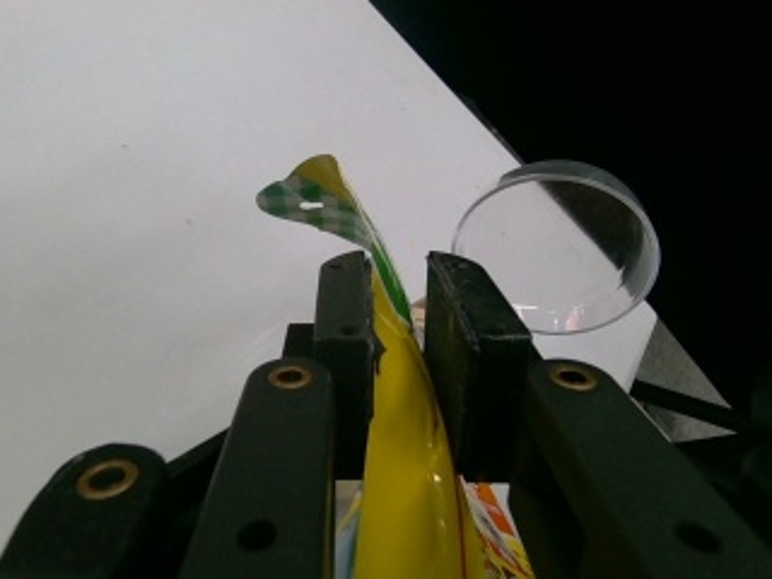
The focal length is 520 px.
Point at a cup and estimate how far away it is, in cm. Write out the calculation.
Location: (556, 232)
Edges: (500, 180), (630, 310)
Size in the image = √((630 − 500)² + (310 − 180)²) = 184 px
Real size ≈ 7.7 cm
Distance from the camera = focal length × real size ÷ size in the image = 520 × 7.7 ÷ 184 = 21.8 cm
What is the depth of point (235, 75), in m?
0.365
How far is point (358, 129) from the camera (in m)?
0.400
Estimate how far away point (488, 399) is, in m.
0.080
